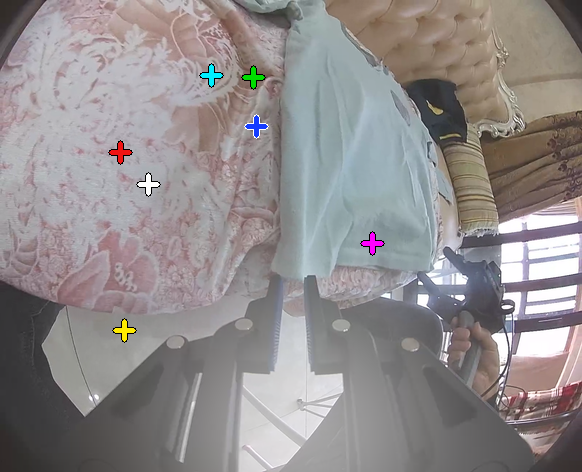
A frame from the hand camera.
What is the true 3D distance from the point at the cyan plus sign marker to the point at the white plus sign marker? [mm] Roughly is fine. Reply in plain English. It comes to 104 mm.
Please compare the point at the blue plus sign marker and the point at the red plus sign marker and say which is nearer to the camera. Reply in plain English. It looks like the point at the red plus sign marker is nearer.
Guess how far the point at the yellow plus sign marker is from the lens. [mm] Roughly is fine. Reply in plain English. I'd estimate 415 mm.
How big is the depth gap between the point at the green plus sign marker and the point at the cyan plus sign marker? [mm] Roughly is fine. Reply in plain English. Approximately 31 mm.
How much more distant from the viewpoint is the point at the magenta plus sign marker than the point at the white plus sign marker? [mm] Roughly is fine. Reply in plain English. About 127 mm further away.
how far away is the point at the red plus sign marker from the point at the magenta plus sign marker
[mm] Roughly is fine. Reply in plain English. Somewhere around 236 mm.
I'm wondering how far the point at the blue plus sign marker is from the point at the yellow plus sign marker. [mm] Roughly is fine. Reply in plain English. About 589 mm apart.
